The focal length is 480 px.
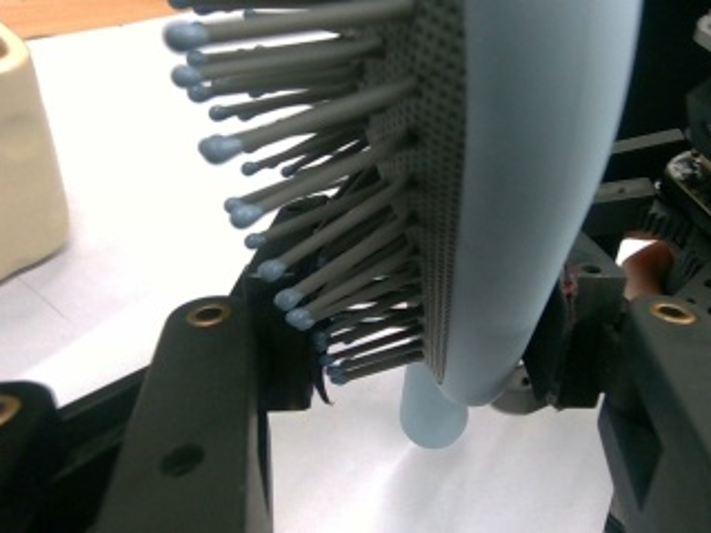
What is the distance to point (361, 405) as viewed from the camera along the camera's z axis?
0.817 ft

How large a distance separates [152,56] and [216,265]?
0.735ft

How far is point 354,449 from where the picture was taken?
233mm

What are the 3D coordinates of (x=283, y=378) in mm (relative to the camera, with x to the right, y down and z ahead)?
(-13, 21, 91)

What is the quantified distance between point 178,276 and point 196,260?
1.5 centimetres

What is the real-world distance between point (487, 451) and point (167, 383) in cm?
22.3

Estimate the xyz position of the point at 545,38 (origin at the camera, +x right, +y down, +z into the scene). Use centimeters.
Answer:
(1.8, -2.2, 4.5)

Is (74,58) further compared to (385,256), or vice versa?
(74,58)

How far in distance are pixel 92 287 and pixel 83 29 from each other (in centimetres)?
27.0

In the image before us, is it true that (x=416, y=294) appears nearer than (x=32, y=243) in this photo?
Yes

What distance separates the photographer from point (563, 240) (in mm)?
64

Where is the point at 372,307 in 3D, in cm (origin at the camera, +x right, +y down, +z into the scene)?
(0.3, 0.8, 8.9)

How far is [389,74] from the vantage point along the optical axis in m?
0.06

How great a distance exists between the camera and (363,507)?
0.711 ft

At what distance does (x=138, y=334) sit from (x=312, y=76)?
211 millimetres

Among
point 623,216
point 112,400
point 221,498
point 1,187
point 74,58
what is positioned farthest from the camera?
point 74,58

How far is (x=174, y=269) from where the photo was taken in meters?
0.27

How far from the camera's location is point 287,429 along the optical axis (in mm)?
232

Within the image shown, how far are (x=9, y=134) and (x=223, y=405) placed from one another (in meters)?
0.19

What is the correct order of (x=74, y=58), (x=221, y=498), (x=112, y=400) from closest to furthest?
(x=221, y=498), (x=112, y=400), (x=74, y=58)

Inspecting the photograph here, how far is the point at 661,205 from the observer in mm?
169

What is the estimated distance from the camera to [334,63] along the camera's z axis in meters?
0.07

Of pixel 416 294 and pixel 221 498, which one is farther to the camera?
pixel 416 294
